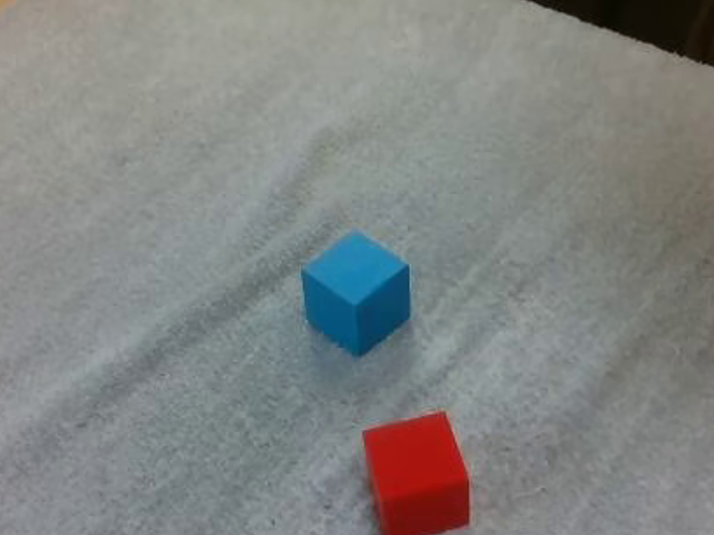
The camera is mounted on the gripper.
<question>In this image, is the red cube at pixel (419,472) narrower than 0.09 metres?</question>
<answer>Yes</answer>
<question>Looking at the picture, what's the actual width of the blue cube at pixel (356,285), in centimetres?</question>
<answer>5.4 centimetres</answer>
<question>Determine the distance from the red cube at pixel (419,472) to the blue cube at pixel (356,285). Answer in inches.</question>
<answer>4.5 inches</answer>
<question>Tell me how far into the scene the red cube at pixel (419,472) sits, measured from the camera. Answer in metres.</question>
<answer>0.450 metres</answer>
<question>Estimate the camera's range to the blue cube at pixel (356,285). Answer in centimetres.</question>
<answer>52.2 centimetres</answer>
